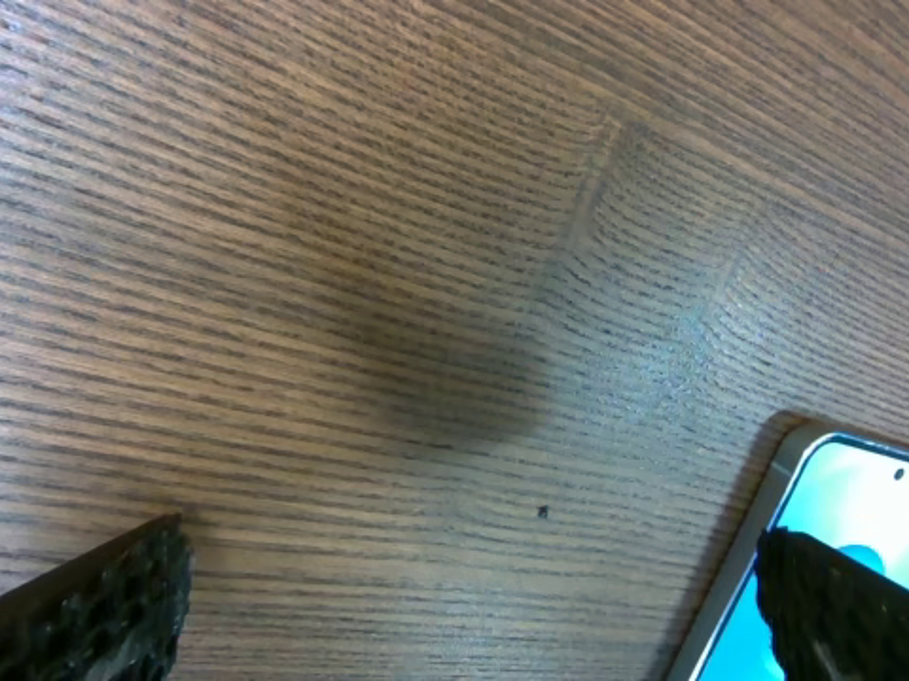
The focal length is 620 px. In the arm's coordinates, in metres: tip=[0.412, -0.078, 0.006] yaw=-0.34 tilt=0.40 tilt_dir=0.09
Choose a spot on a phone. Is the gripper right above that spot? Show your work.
Phone: at (853, 490)
Spot straight below the gripper: (440, 493)
Gap right in the image ~ 0.101 m
Gap up in the image ~ -0.016 m
Image right, in the arm's axes = (cos(yaw), sin(yaw)) = (cos(-0.34), sin(-0.34)) = (0.943, -0.333)
Image up, in the arm's axes = (-sin(yaw), cos(yaw)) = (0.333, 0.943)
Move = gap right * image right + gap up * image up = 0.101 * (0.943, -0.333) + (-0.016) * (0.333, 0.943) = (0.090, -0.049) m
Target = tip + move = (0.412, -0.078) + (0.090, -0.049) = (0.502, -0.127) m
Distance to move = sqrt(0.090**2 + (-0.049)**2) = 0.102 m
Lined up (within 0.02 m)? 0.102 >= 0.02, so no
